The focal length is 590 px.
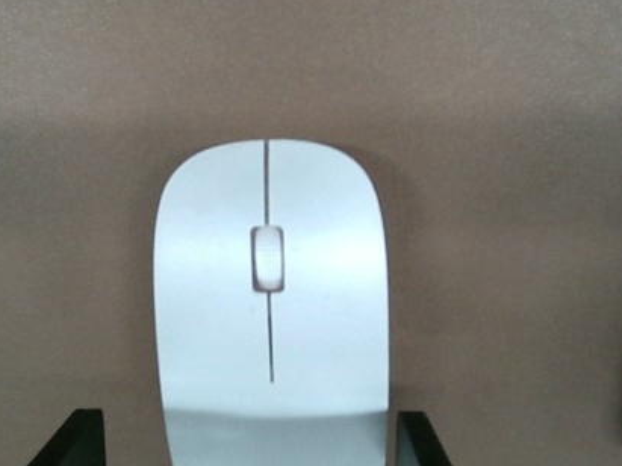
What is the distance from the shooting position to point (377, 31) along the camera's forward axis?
14.3 cm

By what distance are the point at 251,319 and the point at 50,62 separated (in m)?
0.083

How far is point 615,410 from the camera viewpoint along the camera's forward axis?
16.6 cm

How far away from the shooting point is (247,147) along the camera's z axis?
0.135m

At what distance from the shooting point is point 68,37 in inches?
5.67

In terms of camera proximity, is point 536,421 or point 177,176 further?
point 536,421

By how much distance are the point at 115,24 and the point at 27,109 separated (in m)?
0.032

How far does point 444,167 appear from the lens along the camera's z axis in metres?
0.151

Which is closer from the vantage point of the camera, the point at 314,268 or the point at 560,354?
the point at 314,268

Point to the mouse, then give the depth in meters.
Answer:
[268, 315], 0.135 meters

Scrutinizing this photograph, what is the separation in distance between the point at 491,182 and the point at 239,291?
0.229 ft

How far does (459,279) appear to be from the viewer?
0.158 metres

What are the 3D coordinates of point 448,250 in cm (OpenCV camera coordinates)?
(3.6, 0.5, 15.6)

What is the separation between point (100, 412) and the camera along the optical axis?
0.158m

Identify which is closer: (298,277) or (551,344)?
(298,277)

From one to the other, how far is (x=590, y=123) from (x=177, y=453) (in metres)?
0.132

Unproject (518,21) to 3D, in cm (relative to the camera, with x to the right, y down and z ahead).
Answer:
(5.0, -5.1, 14.2)

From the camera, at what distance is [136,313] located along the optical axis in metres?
0.161
